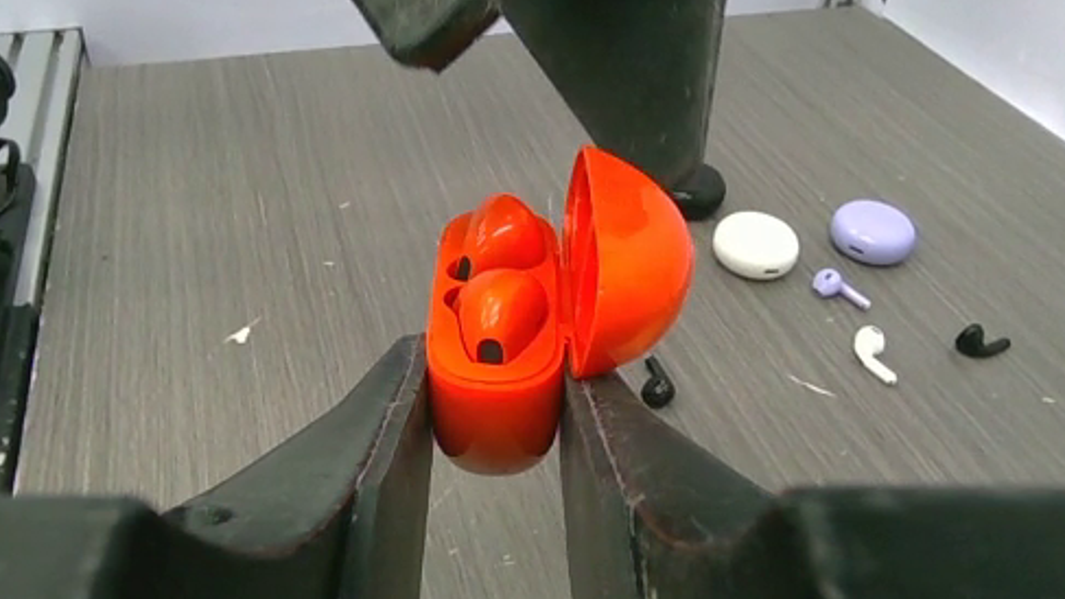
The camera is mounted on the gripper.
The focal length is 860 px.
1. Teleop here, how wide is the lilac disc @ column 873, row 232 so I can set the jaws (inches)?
It's about 1.9 in across.
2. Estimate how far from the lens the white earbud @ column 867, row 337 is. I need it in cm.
The camera is 45.3 cm from the white earbud @ column 867, row 337.
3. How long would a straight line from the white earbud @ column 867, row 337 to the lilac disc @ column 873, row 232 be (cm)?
About 8.2 cm apart.
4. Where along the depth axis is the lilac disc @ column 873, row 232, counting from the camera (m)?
About 0.506 m.
